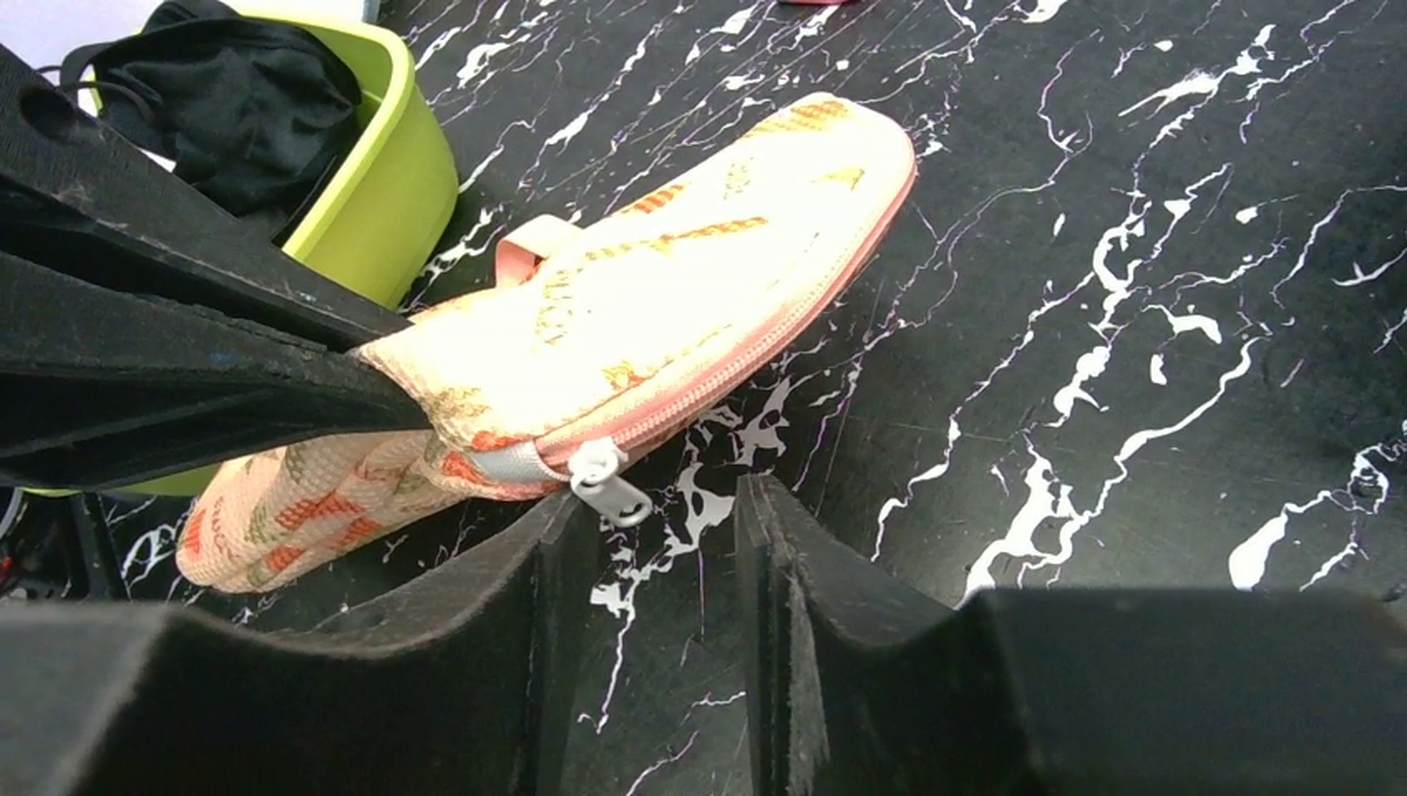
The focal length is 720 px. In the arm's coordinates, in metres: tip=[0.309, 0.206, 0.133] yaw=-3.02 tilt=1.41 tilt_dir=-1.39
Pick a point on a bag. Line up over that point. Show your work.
Bag: at (564, 365)
Going straight down, the gripper lands at: (664, 488)
Offset right in the image ~ -0.001 m
Offset up in the image ~ 0.006 m
Image right, in the arm's axes = (cos(yaw), sin(yaw)) = (cos(-3.02), sin(-3.02)) = (-0.993, -0.121)
Image up, in the arm's axes = (-sin(yaw), cos(yaw)) = (0.121, -0.993)
Move = offset right * image right + offset up * image up = -0.001 * (-0.993, -0.121) + 0.006 * (0.121, -0.993) = (0.002, -0.006) m
Goal = tip + move = (0.309, 0.206) + (0.002, -0.006) = (0.311, 0.200) m
Length of the move = sqrt(0.002**2 + (-0.006)**2) = 0.006 m
Lined up before the move (within 0.02 m)? 0.006 < 0.02, so yes
